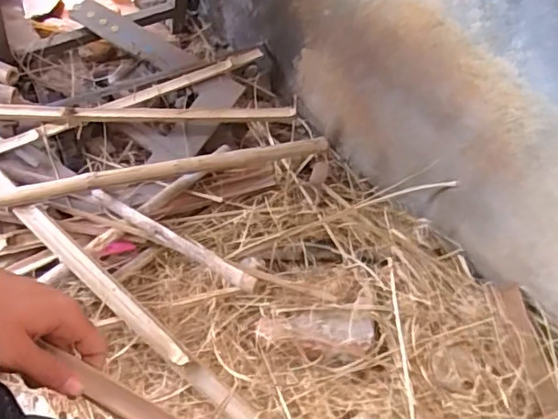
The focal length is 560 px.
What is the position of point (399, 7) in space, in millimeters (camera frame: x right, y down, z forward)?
(171, -291, 827)

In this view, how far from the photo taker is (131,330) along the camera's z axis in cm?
82.6

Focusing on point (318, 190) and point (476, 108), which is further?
point (318, 190)

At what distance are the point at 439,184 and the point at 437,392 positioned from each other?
31.6cm

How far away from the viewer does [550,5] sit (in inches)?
26.43

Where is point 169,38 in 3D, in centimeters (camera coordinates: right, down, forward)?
(-24.1, -38.0, 121.3)

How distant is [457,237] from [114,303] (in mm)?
567

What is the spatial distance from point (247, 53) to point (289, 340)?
0.564 m

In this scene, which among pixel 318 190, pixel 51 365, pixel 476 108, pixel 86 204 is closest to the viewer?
pixel 51 365

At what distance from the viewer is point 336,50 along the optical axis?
0.988m

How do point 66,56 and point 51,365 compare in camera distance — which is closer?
point 51,365

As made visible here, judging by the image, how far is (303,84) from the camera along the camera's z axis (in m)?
1.107

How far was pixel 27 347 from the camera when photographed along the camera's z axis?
391mm

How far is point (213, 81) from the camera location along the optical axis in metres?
1.069

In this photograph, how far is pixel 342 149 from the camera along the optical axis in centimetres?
111.2

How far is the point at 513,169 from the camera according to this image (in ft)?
2.727

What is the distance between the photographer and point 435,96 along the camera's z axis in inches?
34.02

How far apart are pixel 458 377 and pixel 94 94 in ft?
2.509

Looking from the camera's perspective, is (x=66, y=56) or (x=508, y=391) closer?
(x=508, y=391)

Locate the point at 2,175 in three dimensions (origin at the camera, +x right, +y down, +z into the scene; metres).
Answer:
(-0.454, -0.055, 0.877)

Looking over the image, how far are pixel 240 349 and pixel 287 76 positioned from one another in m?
0.548

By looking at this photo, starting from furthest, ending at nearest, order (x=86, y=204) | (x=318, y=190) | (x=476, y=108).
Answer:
(x=318, y=190) → (x=86, y=204) → (x=476, y=108)

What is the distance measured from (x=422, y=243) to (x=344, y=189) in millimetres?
165
